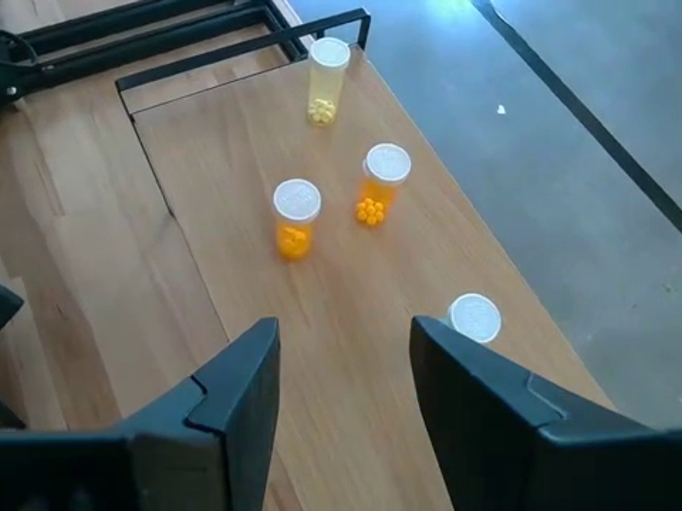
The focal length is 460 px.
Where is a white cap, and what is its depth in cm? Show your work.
Position in the image: (297, 198)
Opposite edges: (273, 200), (320, 200)
Span in pixels = 320 - 273 = 47 px
Actual span ~ 2.6 cm
Distance = focal length * actual span / span in pixels = 460 * 2.6 / 47 = 25.4 cm
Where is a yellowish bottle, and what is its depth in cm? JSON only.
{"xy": [330, 51], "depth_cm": 30.1}
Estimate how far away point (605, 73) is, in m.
1.793
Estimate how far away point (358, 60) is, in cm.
38.1
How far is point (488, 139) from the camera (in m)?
1.608
